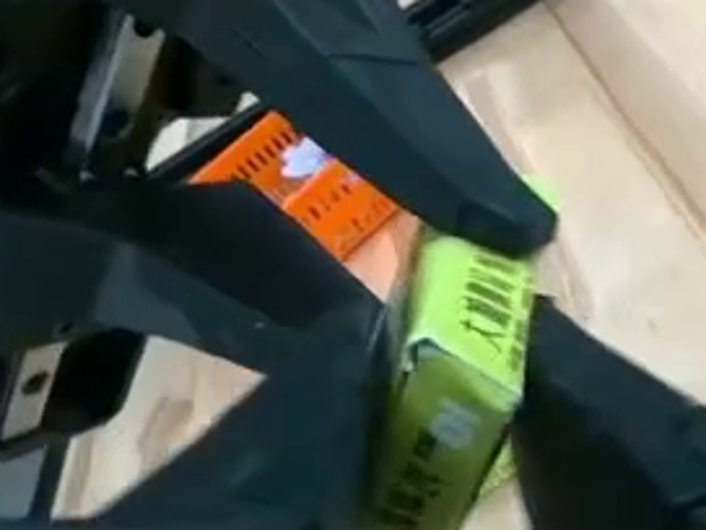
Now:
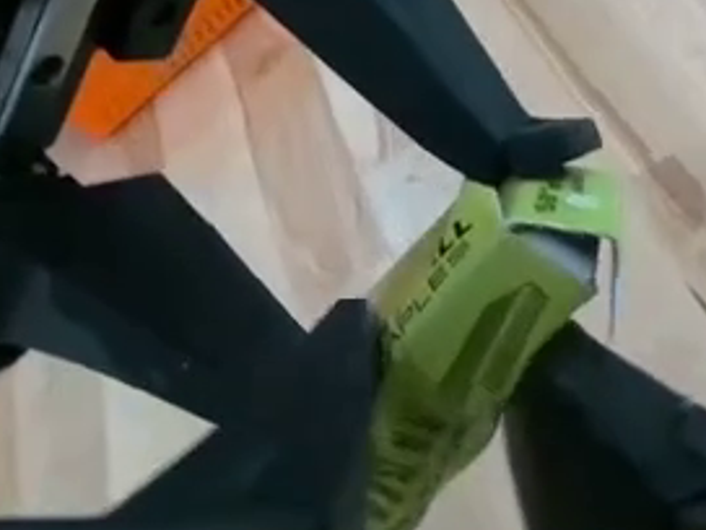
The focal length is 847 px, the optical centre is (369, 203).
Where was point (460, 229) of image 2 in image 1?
moved
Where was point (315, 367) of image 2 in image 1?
on the gripper
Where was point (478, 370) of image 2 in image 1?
moved
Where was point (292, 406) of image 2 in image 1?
on the gripper
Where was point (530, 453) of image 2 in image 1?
on the gripper
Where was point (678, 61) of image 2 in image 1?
out of view
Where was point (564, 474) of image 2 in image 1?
on the gripper
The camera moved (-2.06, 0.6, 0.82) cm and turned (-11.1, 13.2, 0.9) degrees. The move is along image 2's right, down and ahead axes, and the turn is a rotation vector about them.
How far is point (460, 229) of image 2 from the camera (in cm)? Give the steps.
Same point in image 1: it moved, so can't triangulate
Depth ≈ 9.7 cm
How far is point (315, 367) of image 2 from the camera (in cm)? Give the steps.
Same point in image 1: it moves with the camera, so can't triangulate
Depth ≈ 8.4 cm
